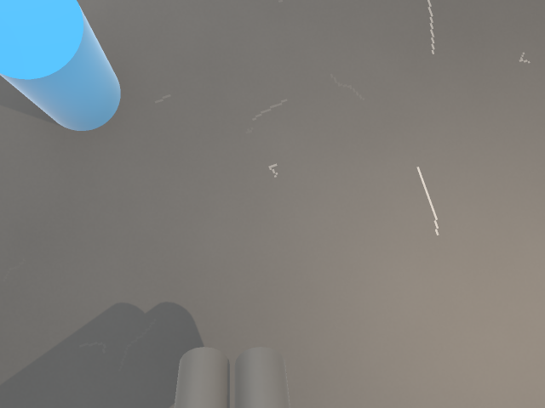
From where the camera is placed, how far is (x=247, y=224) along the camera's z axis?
0.152 m

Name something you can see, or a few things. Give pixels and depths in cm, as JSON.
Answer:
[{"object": "cylinder", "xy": [48, 58], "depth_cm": 10.2}]

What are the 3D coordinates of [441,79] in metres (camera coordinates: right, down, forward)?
(0.049, -0.036, 0.163)

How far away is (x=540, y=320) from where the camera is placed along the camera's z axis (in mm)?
161

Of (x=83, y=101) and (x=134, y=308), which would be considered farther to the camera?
(x=134, y=308)

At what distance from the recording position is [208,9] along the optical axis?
0.510ft

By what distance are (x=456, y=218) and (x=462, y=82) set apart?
0.131ft

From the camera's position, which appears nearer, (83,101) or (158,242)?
(83,101)

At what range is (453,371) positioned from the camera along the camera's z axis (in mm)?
156

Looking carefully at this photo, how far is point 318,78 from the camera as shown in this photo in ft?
0.518

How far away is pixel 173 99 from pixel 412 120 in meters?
0.069

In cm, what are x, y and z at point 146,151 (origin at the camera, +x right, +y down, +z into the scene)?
(-3.5, -1.5, 15.0)

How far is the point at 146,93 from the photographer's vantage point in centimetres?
15.1

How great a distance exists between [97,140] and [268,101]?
0.049 meters

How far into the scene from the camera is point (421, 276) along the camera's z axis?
157mm

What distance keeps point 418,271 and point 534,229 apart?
0.121ft

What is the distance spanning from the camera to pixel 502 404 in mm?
157
